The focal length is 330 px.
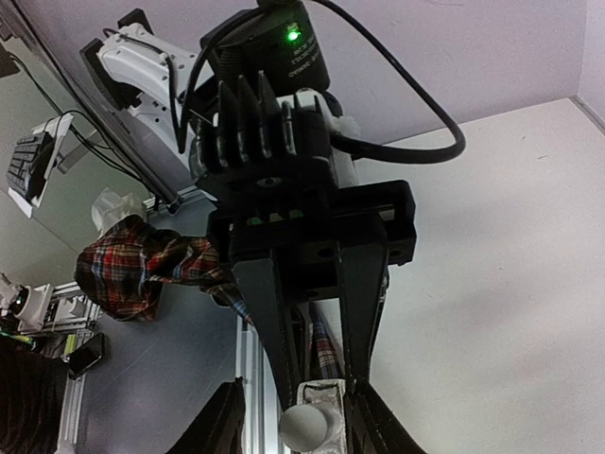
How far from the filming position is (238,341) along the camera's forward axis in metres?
0.502

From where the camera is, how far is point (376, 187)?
0.150 metres

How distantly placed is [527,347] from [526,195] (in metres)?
0.263

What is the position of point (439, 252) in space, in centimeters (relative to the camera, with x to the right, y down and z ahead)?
(22.4, 3.8, 47.5)

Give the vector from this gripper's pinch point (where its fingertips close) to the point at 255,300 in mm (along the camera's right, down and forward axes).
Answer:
(-20, -20, 44)

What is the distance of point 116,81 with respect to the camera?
33.2 cm

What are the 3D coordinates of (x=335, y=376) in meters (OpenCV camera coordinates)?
(0.050, 0.190, 0.385)

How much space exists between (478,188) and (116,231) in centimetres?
73.5

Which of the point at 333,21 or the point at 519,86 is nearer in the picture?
the point at 333,21

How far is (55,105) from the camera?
570 mm

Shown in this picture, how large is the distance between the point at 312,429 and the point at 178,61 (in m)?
0.320

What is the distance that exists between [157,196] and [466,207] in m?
0.687

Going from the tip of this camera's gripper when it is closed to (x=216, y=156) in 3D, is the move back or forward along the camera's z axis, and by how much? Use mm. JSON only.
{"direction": "back", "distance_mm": 18}

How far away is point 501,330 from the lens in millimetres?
368

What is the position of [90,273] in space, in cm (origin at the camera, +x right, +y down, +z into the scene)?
(-43.4, 9.7, 59.1)

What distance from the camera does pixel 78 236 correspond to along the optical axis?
4.551ft

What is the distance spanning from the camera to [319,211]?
14.9cm

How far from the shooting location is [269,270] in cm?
13.9

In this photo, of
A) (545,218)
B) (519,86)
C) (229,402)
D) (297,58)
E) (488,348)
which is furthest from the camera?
(519,86)

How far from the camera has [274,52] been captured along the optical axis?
147mm

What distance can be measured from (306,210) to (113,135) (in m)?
0.636

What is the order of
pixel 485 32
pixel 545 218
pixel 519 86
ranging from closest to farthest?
1. pixel 545 218
2. pixel 485 32
3. pixel 519 86

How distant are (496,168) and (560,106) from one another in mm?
283

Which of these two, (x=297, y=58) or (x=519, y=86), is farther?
(x=519, y=86)

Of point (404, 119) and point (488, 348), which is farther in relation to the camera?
point (404, 119)

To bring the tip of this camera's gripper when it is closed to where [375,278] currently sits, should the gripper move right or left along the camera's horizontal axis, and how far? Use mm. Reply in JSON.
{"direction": "right", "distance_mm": 30}

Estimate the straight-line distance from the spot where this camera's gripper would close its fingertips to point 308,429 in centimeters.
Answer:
1.3
